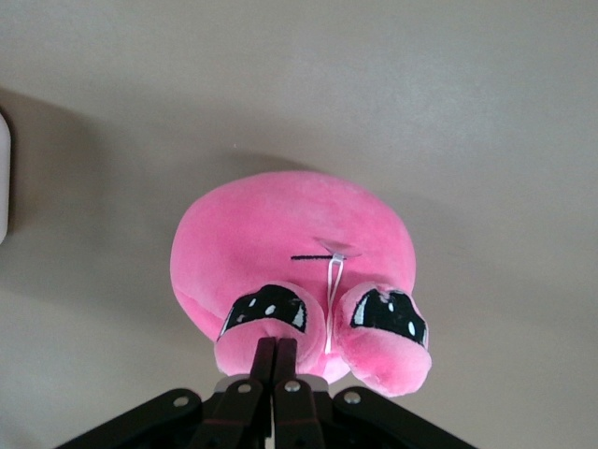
### what depth is the spot at pixel <245, 31> at
Use m.
0.366m

### distance camera the spot at pixel <320, 413>
Use m.
0.109m

### How far does the camera sit from the spot at pixel <123, 232>? Use m.
0.443m

